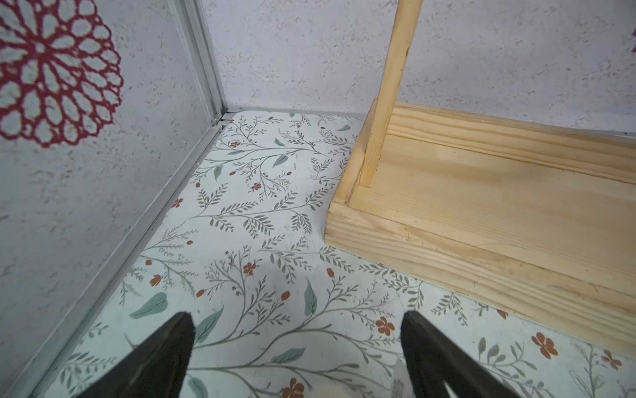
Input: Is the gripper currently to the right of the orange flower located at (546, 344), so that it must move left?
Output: nope
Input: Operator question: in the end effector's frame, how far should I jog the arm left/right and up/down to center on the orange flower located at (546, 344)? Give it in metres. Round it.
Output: 0.20m right, 0.09m down
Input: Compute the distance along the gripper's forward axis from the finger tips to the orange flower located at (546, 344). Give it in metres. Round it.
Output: roughly 0.05m
